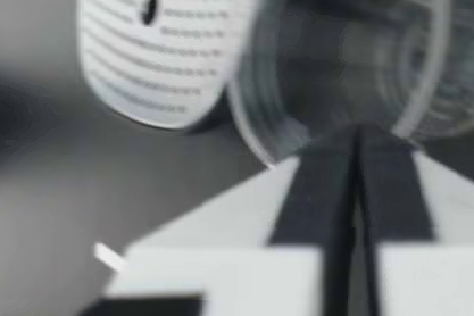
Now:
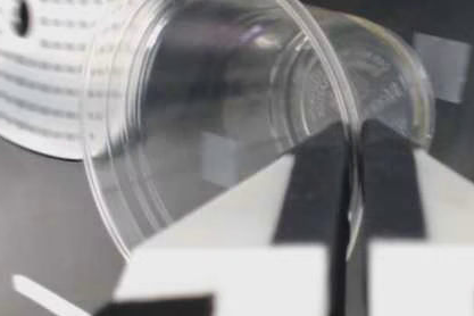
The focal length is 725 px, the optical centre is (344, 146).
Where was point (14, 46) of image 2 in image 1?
[139, 32]
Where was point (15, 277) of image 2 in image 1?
[97, 246]
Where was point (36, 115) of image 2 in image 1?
[147, 91]
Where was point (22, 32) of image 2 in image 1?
[147, 21]
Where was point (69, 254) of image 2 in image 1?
[151, 225]
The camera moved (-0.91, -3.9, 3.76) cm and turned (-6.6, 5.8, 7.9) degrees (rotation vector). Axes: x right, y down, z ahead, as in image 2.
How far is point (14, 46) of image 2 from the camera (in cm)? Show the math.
Same point in image 1: (139, 32)
Lens distortion: small
Without the rotation = (139, 32) rotated by (6.6, -5.8, -7.9) degrees = (31, -25)
Parallax in y = -25 − 46 = -71 px
Pixels from centre = -25 − 146 = -171 px
Depth = (focal length × move down − pixels from centre × move ahead) / parallax = (725 × (-3.9) − (-171) × 3.76) / (-71) = (-2827.5 − (-642.96)) / (-71) = -2184.54 / (-71) = 30.8 cm
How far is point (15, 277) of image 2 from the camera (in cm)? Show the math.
Same point in image 1: (97, 246)
Lens distortion: small
Without the rotation = (97, 246) rotated by (6.6, -5.8, -7.9) degrees = (27, 203)
Parallax in y = 203 − 277 = -74 px
Pixels from centre = 203 − 146 = 57 px
Depth = (focal length × move down − pixels from centre × move ahead) / parallax = (725 × (-3.9) − 57 × 3.76) / (-74) = (-2827.5 − 214.32) / (-74) = -3041.82 / (-74) = 41.1 cm
